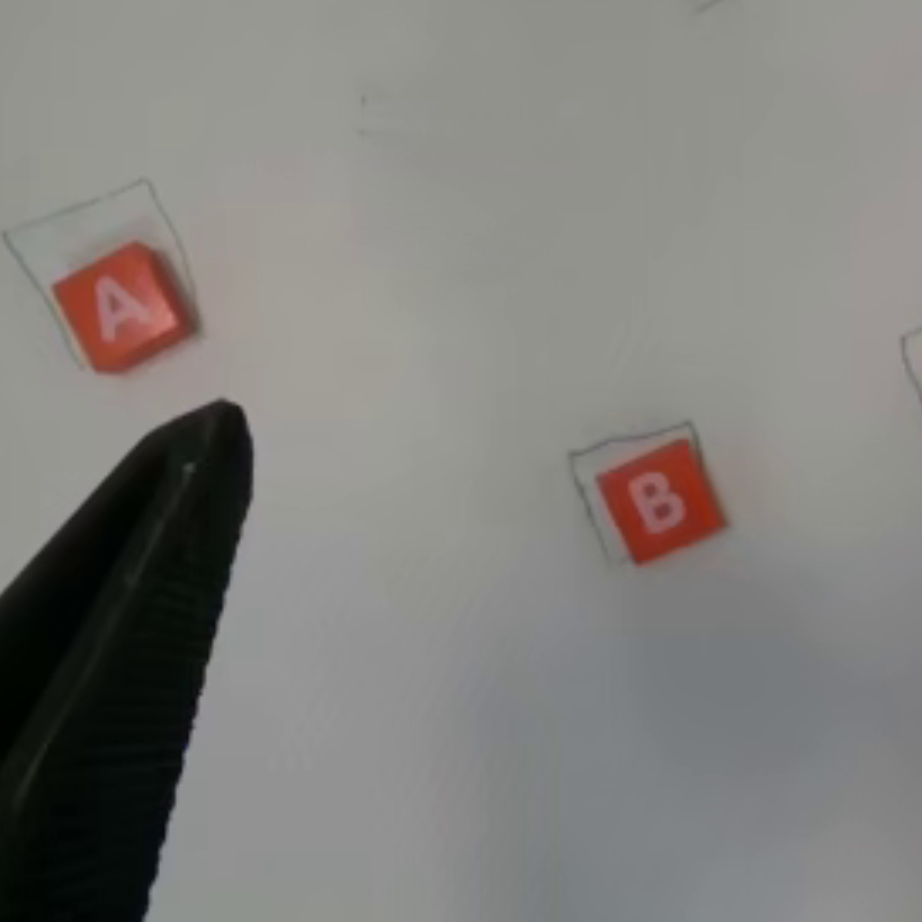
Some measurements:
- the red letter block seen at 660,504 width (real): 3 cm
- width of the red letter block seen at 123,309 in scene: 3 cm
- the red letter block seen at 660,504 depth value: 33 cm
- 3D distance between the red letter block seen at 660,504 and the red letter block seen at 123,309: 17 cm
